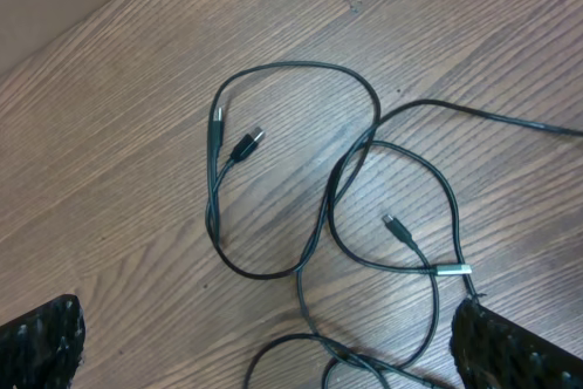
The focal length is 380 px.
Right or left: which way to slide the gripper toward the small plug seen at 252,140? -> Left.
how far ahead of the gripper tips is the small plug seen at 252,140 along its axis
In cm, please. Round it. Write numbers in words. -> Twenty-eight centimetres.
